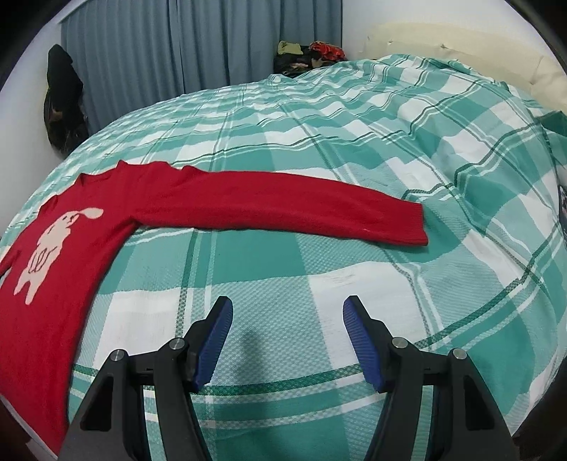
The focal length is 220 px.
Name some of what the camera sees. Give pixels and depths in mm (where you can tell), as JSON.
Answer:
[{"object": "red knit sweater", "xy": [248, 209], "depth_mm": 208}, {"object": "cream headboard", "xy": [461, 39]}]

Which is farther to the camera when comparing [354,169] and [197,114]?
[197,114]

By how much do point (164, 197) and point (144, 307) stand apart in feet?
0.522

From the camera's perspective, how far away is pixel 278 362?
0.390 feet

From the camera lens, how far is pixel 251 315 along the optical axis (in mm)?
142

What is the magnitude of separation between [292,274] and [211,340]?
0.307 ft

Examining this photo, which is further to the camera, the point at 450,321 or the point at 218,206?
the point at 218,206

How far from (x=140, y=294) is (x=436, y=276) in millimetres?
254

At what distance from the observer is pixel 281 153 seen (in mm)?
319

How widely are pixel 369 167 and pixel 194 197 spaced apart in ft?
0.778

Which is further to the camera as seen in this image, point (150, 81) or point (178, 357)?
point (150, 81)

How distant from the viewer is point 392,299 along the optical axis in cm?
14.5

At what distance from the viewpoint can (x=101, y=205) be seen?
9.96 inches

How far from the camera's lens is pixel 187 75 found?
4.955 feet

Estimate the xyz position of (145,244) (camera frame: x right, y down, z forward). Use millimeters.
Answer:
(-148, 1, 196)

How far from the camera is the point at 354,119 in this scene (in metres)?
0.400

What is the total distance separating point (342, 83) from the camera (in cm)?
67.8

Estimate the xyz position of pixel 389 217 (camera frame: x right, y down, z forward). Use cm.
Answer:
(10.6, -2.7, 20.7)
